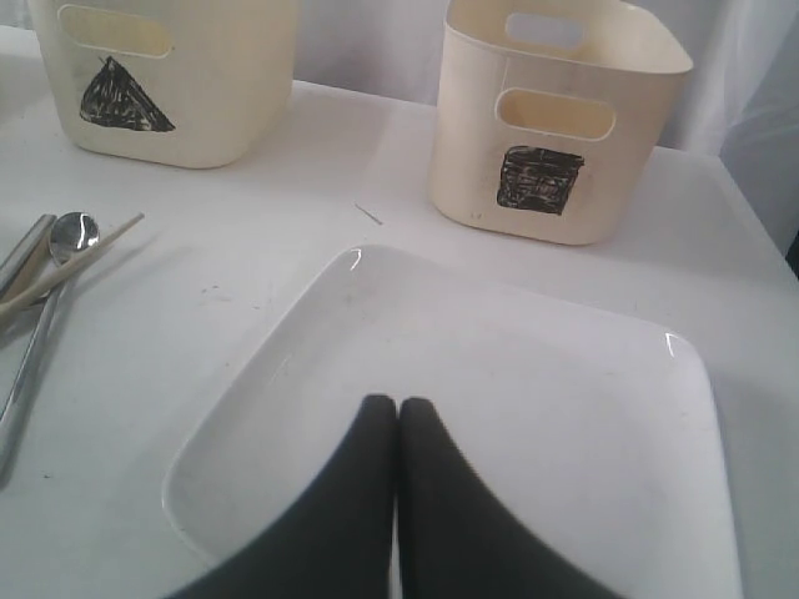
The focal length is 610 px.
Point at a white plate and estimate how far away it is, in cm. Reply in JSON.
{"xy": [524, 376], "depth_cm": 37.0}
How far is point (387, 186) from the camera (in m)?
0.557
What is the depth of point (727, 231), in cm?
54.7
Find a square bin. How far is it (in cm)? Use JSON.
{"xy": [549, 125], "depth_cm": 45.4}
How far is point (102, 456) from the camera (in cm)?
29.8
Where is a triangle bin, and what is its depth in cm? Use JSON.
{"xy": [176, 75], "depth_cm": 47.5}
